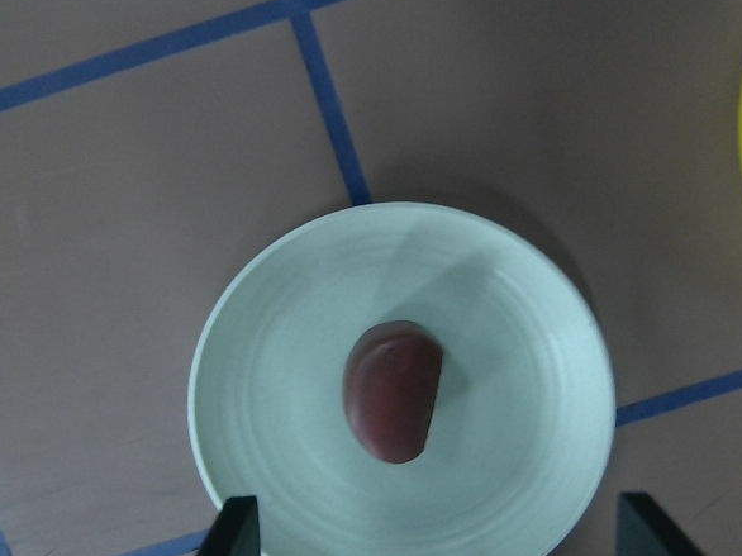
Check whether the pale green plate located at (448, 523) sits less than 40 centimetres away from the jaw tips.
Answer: yep
